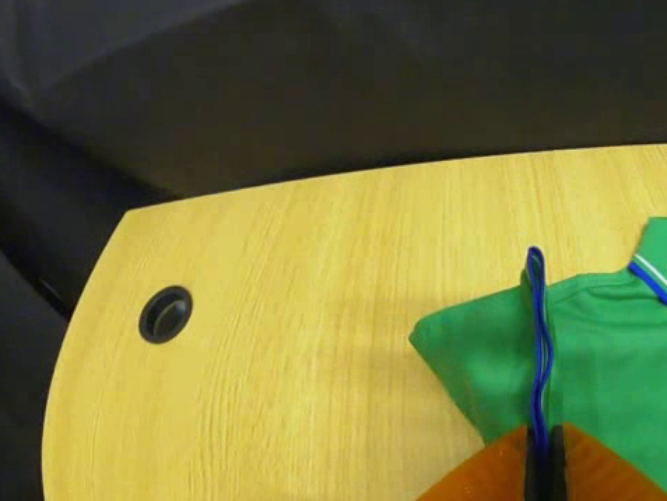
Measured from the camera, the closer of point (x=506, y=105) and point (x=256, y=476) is point (x=256, y=476).
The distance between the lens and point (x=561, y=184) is 29.4 cm.
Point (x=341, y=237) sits 33.1 cm from the camera.
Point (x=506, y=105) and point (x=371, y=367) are 22.9 cm apart.
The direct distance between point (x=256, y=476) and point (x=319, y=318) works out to 11.8 cm.
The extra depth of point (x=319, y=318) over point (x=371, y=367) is 3.9 cm.
